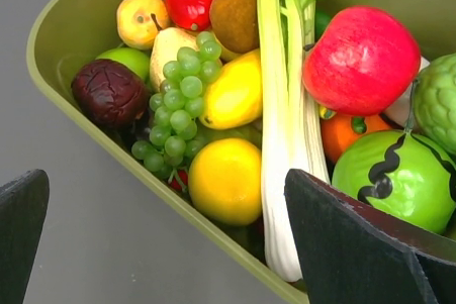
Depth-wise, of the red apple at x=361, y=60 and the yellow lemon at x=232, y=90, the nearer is the red apple.
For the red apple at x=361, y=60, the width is 7 centimetres.
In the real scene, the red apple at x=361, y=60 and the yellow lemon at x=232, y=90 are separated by 11 centimetres, point to point.
